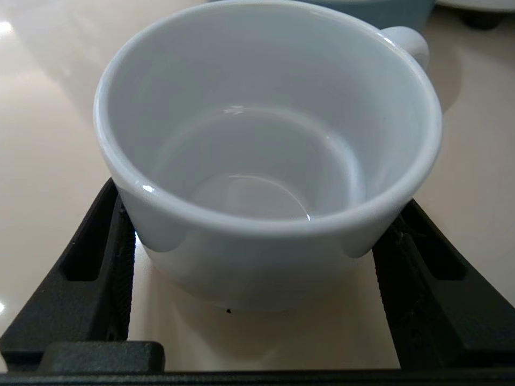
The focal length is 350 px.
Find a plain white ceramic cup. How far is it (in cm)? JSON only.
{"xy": [269, 116], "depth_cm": 12.3}
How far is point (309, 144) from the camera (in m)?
0.12
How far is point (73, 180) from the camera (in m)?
0.18
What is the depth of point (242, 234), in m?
0.06
